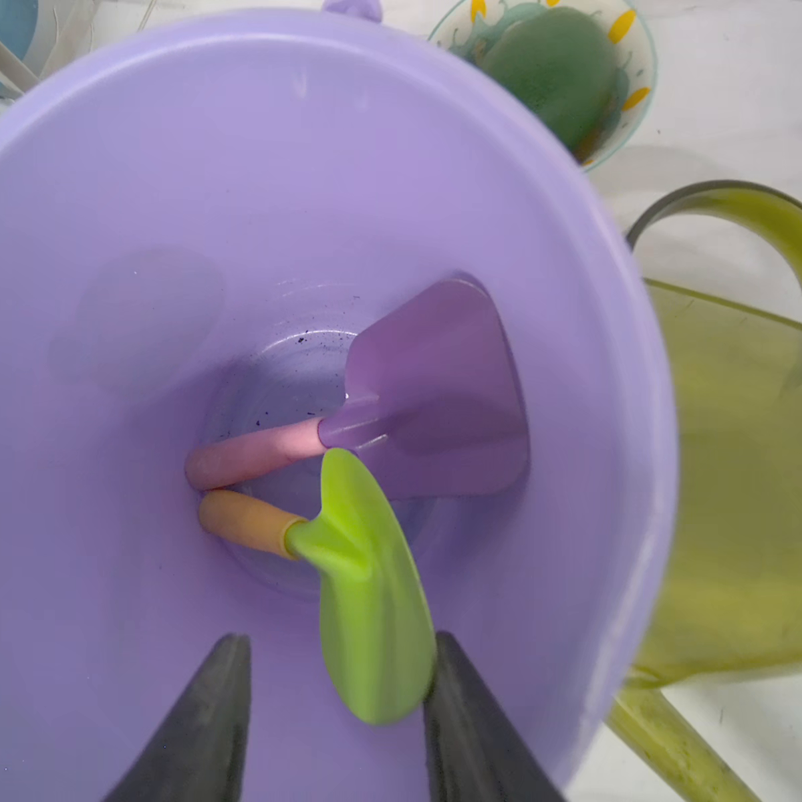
How far does the hand need to go straight ahead to be even with the orange-yellow handle @ (236, 516), in cm? 12.3
Give the lateral move that would center the gripper on the lilac bucket @ (147, 262). Answer in cm. 8.1 to the left
What is the depth gap between the gripper fingertips and the pink handle @ (240, 458), along the approach direction only, in cm? 14.3
The pink handle @ (240, 458) sits on which side of the fingers, left or right? left
how much do i slide the jaws over and up or down so they're lined up on the purple trowel @ (432, 422)
Answer in cm. 3.4 to the right, 0.5 up
